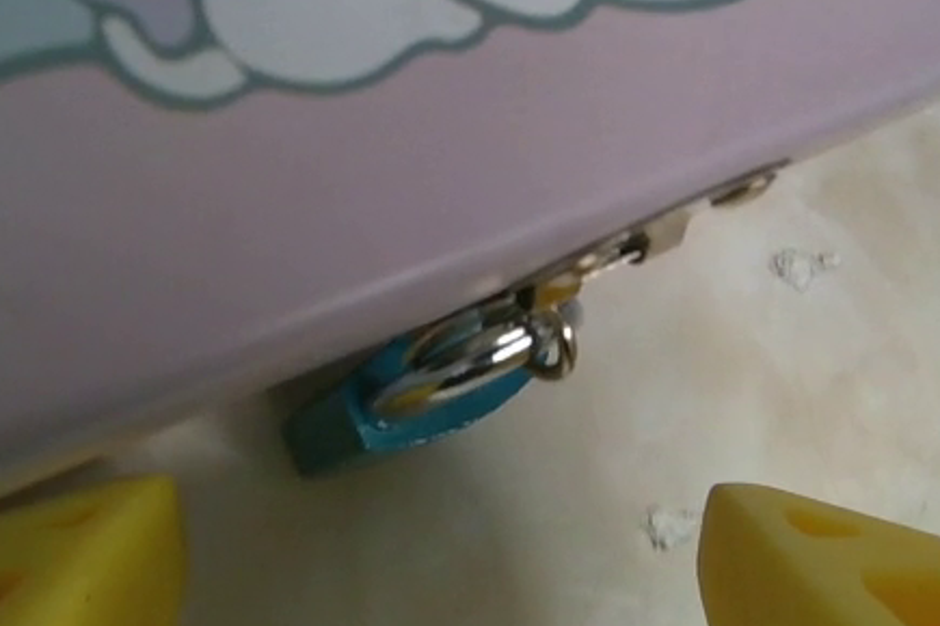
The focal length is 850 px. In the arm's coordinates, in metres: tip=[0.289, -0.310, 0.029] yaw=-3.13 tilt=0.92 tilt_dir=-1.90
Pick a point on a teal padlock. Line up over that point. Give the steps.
Teal padlock: pixel (403, 404)
Going straight down, the gripper lands at: (393, 527)
Error right in the image ≈ -0.007 m
Error up in the image ≈ 0.011 m
Image right, in the arm's axes = (cos(yaw), sin(yaw)) = (cos(-3.13), sin(-3.13)) = (-1.000, -0.012)
Image up, in the arm's axes = (-sin(yaw), cos(yaw)) = (0.012, -1.000)
Move = error right · image right + error up · image up = -0.007 · (-1.000, -0.012) + 0.011 · (0.012, -1.000) = (0.007, -0.011) m
Goal = tip + move = (0.289, -0.310) + (0.007, -0.011) = (0.296, -0.321) m
Distance to move = √(0.007² + (-0.011)²) = 0.013 m
Lined up to begin with (within 0.02 m)? 0.013 < 0.02, so yes
